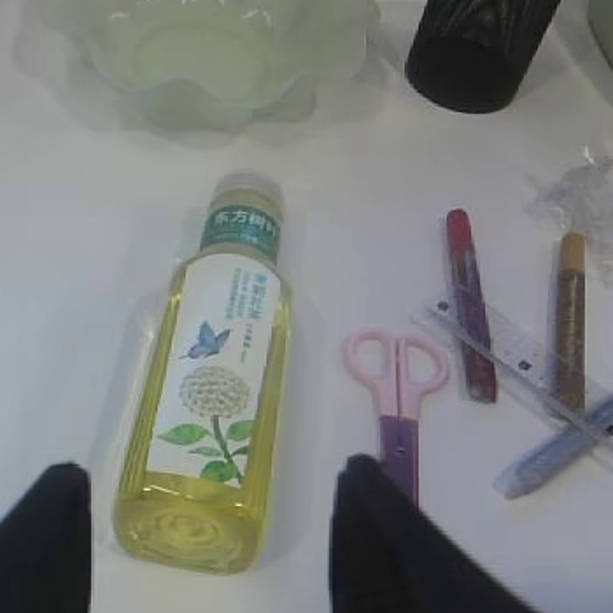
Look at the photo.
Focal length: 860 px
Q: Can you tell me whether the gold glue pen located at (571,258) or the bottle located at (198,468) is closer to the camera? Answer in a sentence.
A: Of the gold glue pen located at (571,258) and the bottle located at (198,468), the shallower in depth is the bottle.
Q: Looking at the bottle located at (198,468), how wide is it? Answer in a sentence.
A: A gripper closing on the bottle located at (198,468) needs an opening of about 56 millimetres.
